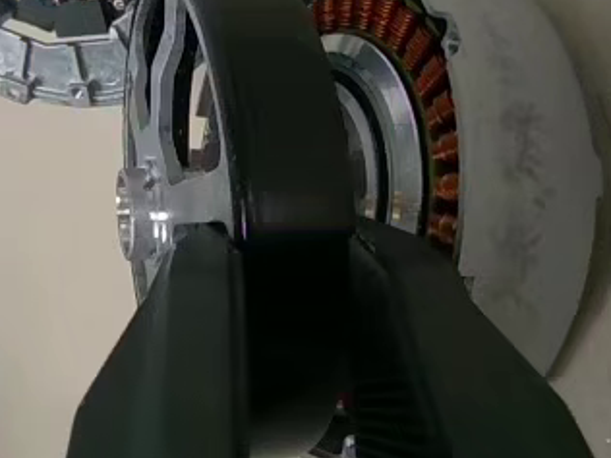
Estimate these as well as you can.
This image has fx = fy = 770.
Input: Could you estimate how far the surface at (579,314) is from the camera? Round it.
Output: 13cm from the camera.
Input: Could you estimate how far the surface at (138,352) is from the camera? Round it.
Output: 7cm from the camera.
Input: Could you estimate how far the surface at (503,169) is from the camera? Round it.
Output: 11cm from the camera.
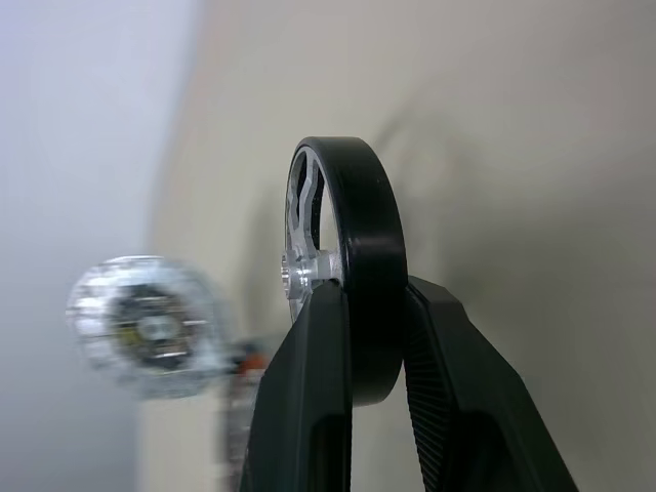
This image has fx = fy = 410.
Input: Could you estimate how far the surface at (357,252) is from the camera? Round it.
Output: 8cm from the camera.
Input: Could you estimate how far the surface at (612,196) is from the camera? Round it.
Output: 10cm from the camera.
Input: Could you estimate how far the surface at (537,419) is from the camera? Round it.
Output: 6cm from the camera.
